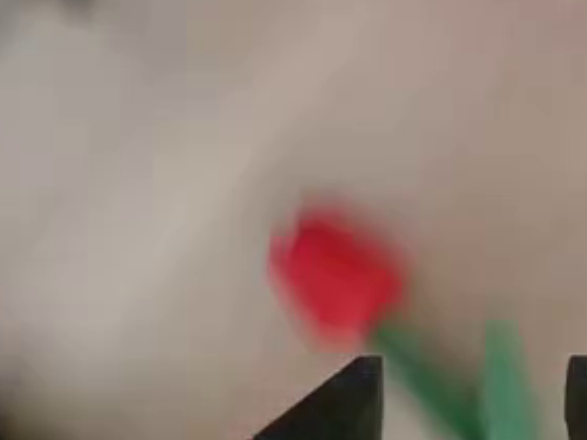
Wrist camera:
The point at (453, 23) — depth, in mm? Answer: It's roughly 215 mm from the lens.
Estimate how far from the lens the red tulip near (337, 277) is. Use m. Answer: Estimated at 0.202 m.
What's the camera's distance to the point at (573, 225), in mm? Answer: Depth: 206 mm.
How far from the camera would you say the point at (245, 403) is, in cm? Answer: Somewhere near 23.3 cm.
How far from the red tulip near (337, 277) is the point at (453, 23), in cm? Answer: approx 9.0 cm
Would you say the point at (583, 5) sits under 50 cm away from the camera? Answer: Yes.
